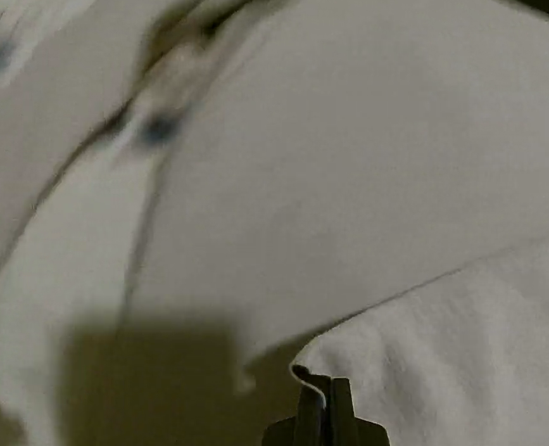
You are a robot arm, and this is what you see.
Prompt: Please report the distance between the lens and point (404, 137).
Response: 138 millimetres.

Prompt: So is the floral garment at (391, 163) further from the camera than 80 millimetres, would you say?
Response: Yes.

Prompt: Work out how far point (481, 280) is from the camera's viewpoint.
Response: 121 millimetres.

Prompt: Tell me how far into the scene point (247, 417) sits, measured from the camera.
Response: 125 millimetres.

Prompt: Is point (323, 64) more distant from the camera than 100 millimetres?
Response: Yes.

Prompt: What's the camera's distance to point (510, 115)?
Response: 135 millimetres.

